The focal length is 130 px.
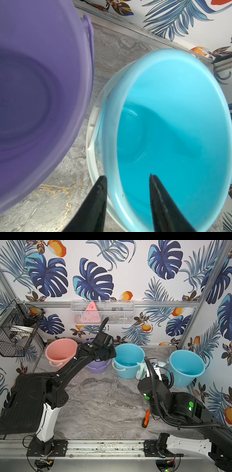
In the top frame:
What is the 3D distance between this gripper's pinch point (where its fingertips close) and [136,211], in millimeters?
44

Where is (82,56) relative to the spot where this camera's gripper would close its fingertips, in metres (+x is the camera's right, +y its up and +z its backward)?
(-0.039, 0.096, -0.018)

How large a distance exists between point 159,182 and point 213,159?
163 millimetres

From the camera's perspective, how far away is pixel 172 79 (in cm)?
18.4

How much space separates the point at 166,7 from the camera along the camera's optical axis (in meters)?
0.313

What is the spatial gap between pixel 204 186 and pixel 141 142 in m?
0.155

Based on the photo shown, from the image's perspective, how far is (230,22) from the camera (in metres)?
0.330

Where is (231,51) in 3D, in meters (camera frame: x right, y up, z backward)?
(0.459, 0.242, -0.460)

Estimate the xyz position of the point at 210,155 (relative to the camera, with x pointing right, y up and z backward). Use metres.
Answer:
(0.153, -0.061, -0.195)

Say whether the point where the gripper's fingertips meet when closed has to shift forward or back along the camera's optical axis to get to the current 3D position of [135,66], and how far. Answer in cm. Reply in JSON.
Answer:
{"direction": "forward", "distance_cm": 3.2}

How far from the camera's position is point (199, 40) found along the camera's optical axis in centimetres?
43.0

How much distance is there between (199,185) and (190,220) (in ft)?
0.168

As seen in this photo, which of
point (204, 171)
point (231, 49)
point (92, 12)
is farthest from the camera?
point (231, 49)

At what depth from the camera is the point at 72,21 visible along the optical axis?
0.112 m

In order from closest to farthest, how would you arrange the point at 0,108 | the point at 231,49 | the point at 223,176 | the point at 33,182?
the point at 33,182 → the point at 223,176 → the point at 0,108 → the point at 231,49

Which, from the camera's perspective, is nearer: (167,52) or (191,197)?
(167,52)

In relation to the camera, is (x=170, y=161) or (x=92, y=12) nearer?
(x=170, y=161)

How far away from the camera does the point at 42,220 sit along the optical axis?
240 mm

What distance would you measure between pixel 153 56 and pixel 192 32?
0.385m

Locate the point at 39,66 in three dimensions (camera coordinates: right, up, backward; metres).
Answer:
(-0.140, 0.086, -0.254)

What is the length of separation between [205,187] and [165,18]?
1.296ft

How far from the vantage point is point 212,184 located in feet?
0.588

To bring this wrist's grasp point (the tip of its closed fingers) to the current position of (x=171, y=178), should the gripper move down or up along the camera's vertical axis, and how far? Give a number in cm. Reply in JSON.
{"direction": "down", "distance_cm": 5.8}

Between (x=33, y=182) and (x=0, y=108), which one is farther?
(x=0, y=108)

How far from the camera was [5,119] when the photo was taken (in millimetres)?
237

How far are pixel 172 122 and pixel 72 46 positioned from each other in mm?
217

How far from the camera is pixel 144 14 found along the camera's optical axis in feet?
1.116
